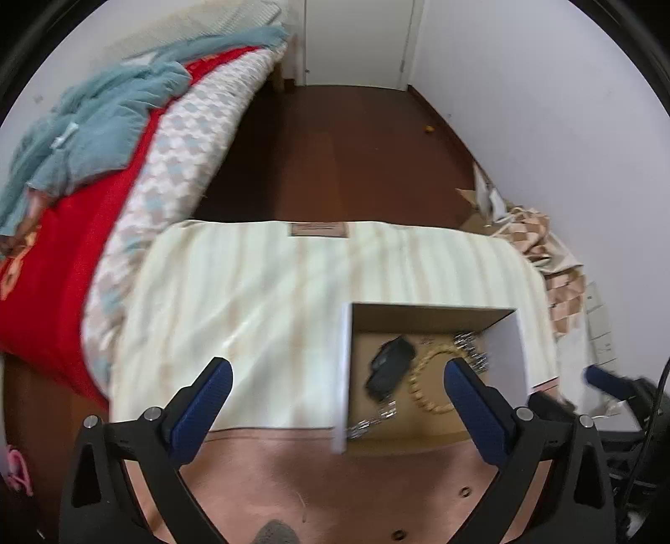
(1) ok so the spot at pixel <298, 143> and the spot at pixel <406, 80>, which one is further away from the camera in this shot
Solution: the spot at pixel <406, 80>
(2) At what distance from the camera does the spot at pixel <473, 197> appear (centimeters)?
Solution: 77.3cm
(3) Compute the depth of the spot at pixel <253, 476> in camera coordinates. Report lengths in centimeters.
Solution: 19.1cm
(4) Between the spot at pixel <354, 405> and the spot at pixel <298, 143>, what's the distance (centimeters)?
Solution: 128.4cm
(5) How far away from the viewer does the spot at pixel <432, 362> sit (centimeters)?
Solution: 25.8cm
